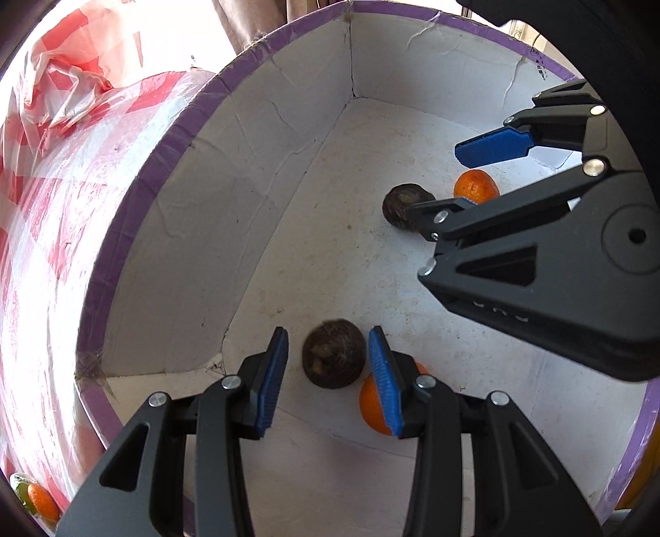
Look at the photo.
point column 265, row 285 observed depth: 17.6 cm
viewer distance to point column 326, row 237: 18.1 cm
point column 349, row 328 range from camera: 13.6 cm
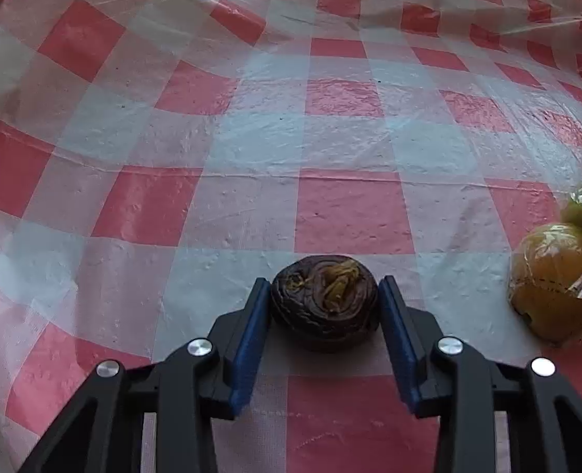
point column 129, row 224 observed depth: 15.8 cm
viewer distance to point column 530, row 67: 29.7 cm
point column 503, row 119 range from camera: 21.0 cm
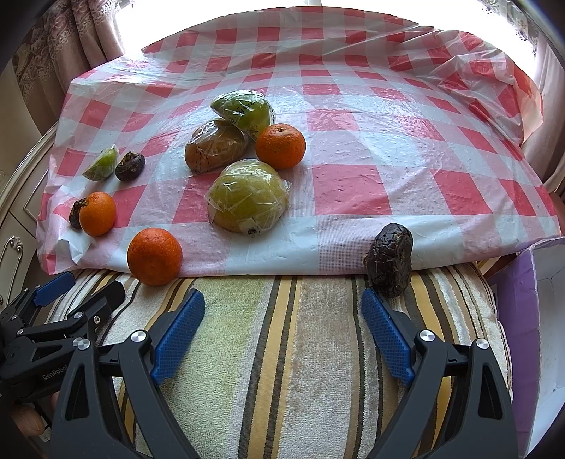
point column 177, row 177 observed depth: 19.2 cm
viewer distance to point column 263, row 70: 38.2 cm
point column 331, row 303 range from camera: 11.2 cm
